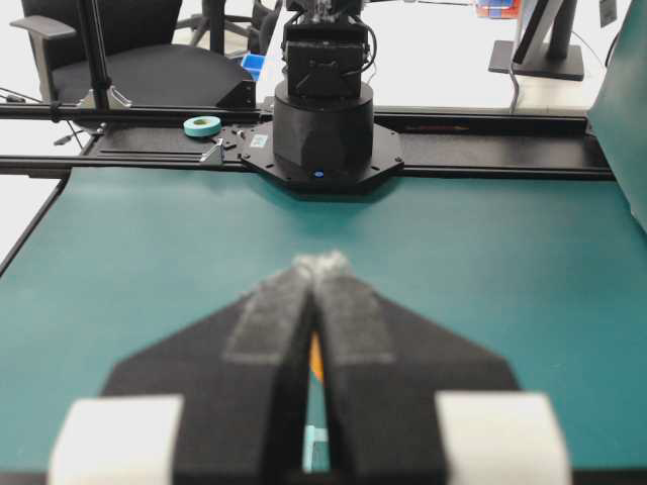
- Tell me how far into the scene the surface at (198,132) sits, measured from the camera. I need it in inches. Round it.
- Approx. 35 in.
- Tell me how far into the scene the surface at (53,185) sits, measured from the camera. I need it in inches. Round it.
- Approx. 32 in.
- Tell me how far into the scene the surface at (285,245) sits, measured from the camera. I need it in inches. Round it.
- Approx. 27 in.
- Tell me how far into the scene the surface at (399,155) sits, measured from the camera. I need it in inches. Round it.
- Approx. 33 in.
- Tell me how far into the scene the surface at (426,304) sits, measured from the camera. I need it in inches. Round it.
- Approx. 24 in.
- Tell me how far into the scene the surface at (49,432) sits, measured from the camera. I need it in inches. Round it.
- Approx. 19 in.
